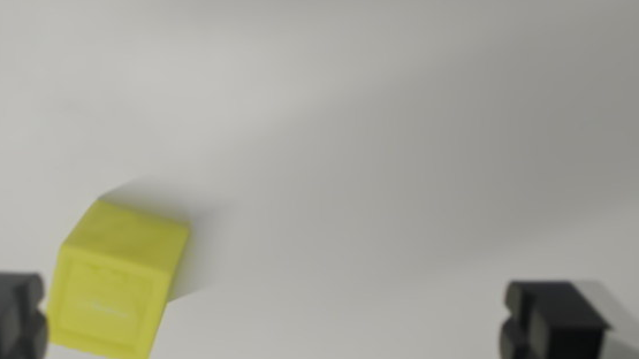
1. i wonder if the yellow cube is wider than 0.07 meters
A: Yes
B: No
B
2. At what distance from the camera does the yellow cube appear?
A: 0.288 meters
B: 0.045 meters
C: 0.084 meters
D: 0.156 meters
A
